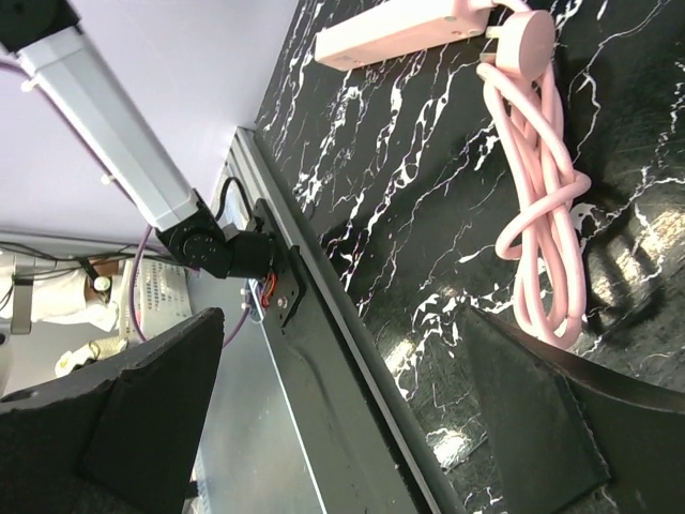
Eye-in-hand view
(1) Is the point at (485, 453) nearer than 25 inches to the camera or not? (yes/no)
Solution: Yes
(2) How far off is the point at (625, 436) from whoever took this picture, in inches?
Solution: About 2.5 inches from the camera.
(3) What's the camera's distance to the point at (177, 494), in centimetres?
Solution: Somewhere near 10.8 centimetres.
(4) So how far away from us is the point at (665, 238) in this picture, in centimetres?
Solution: 20.6 centimetres.
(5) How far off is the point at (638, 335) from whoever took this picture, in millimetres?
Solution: Around 211 millimetres.
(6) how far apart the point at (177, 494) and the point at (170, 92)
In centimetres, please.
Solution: 70.0 centimetres or so.
